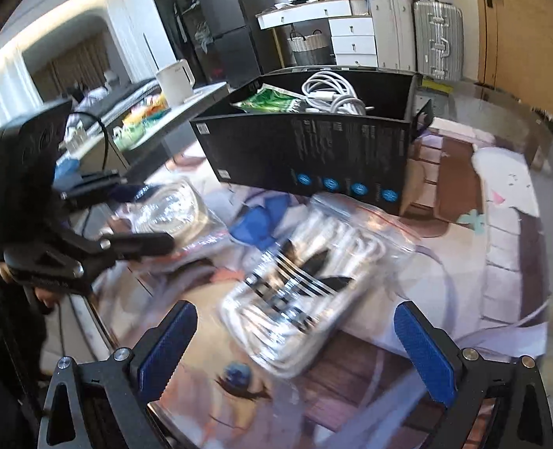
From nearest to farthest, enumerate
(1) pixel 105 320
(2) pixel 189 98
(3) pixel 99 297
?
(1) pixel 105 320
(3) pixel 99 297
(2) pixel 189 98

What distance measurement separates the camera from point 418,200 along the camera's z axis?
162mm

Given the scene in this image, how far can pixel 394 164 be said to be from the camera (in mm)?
129

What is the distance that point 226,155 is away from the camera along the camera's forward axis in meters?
0.20

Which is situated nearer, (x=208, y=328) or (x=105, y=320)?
(x=208, y=328)

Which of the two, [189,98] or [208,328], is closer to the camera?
[208,328]

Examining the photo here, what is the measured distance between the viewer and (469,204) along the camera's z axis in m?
0.15

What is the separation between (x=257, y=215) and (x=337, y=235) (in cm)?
8.0

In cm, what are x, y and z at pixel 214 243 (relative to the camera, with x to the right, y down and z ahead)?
(-4.5, 1.3, 16.8)

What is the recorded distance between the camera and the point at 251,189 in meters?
0.22

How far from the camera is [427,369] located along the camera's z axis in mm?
63

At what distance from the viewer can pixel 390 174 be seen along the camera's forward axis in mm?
136

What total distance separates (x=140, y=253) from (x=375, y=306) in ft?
0.50

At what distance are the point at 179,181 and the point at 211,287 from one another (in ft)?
0.31

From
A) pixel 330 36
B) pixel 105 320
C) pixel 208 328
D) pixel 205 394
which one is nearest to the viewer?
pixel 205 394

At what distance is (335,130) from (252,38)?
7.596 ft

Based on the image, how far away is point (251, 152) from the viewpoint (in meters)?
0.19

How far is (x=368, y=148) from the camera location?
13.1cm

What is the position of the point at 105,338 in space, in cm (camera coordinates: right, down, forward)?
(-14.9, 9.3, 15.0)

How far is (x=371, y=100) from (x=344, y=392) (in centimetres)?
24.9

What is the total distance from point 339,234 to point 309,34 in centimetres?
242.6

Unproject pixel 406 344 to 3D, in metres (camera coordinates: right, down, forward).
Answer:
(0.056, 0.052, 0.085)

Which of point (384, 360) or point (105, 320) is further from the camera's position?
point (105, 320)
